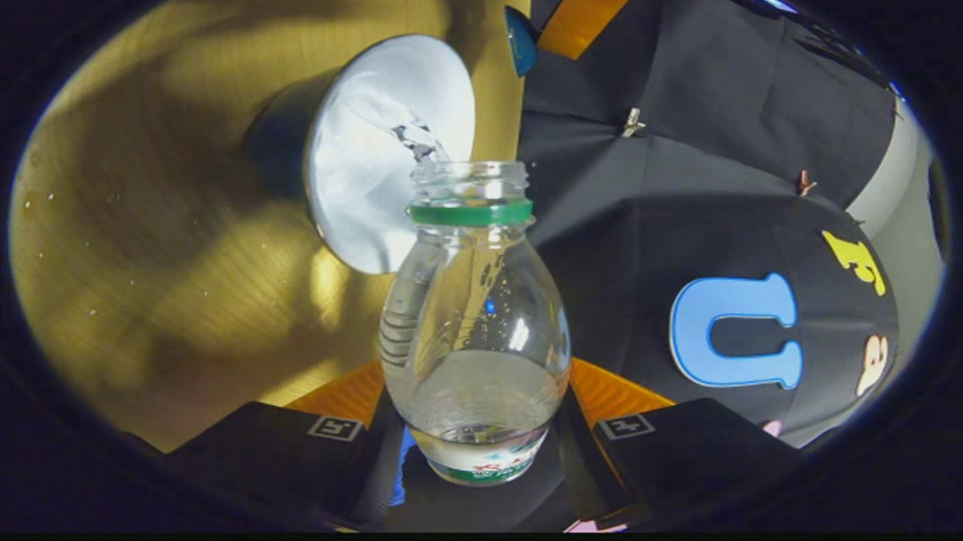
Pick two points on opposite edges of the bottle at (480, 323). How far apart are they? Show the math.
Real size ≈ 5.9 cm
Endpoints: (380, 323), (566, 323)
Size in the image = 566 − 380 = 186 px
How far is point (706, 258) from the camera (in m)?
0.407
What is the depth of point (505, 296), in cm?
8.7
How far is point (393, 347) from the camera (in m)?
0.092
